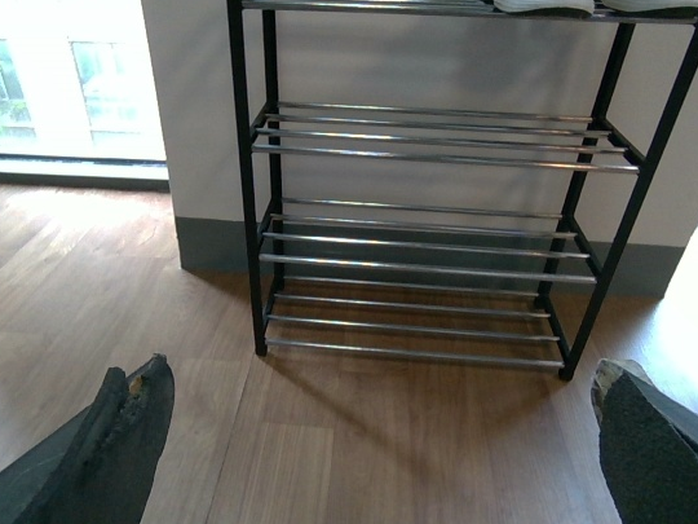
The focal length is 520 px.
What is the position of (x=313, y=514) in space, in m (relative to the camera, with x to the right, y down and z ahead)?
(-0.043, 0.303, 0.616)

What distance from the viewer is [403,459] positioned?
2.244 feet

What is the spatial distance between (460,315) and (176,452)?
0.525 meters

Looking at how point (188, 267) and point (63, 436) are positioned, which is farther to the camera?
point (188, 267)

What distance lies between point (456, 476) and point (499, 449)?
0.253ft

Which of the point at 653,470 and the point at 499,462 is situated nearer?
the point at 653,470

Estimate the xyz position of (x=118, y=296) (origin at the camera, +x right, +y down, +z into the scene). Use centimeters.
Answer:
(-43.4, 6.5, 95.3)

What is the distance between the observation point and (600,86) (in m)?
0.770

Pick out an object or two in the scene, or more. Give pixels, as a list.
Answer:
- rack (429,232)

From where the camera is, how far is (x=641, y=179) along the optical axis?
60.7 centimetres

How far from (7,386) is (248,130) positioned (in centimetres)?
54.5

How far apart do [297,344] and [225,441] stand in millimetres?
199

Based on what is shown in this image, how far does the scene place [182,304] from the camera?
93.4cm

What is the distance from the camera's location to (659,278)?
3.301 feet

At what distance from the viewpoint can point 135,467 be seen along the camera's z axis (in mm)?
80

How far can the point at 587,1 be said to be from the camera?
47.8 cm

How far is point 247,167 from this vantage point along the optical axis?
651mm
